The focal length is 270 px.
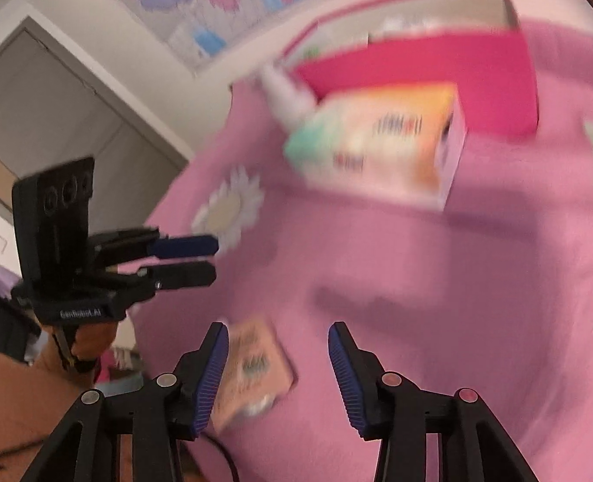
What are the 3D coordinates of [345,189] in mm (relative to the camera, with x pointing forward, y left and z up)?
(206, -38, 41)

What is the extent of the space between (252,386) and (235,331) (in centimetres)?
5.8

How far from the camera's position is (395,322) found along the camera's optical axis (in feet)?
0.458

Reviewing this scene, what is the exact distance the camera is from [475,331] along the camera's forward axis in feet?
0.362

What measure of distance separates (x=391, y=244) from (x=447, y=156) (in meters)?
0.071

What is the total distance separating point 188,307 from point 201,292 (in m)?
0.023

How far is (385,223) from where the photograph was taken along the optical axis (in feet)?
0.594

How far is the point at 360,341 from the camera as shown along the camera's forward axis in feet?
0.476

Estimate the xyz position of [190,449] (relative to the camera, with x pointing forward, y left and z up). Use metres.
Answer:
(0.150, 0.081, -0.162)

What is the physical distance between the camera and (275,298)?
0.655 ft

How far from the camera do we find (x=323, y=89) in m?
0.226

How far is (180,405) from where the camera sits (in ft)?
0.208

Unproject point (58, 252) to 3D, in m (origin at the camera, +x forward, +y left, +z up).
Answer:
(0.134, 0.167, -0.005)

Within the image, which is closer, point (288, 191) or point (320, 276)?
point (320, 276)

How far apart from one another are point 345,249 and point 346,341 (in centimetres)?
9.9

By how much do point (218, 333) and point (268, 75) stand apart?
214 mm

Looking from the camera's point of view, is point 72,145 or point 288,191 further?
point 72,145

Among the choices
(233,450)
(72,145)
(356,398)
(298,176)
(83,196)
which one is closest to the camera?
(356,398)

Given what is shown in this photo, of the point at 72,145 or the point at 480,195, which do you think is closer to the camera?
the point at 480,195

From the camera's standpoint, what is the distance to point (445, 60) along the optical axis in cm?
13.2

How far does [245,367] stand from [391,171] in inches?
6.10

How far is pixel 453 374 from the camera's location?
0.345 ft

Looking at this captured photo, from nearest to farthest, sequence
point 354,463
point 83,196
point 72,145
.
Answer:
point 354,463 < point 83,196 < point 72,145
